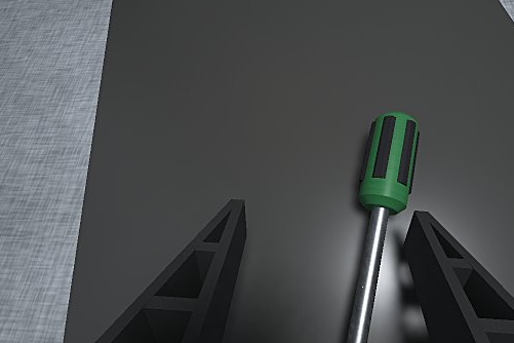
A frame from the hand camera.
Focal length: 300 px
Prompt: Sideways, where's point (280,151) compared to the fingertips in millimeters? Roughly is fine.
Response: Left 22 millimeters

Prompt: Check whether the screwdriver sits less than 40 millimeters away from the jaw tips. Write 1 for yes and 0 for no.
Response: 1

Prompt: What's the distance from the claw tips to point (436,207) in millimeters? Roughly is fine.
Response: Around 53 millimeters

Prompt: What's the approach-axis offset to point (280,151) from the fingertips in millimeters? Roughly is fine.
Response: Around 48 millimeters

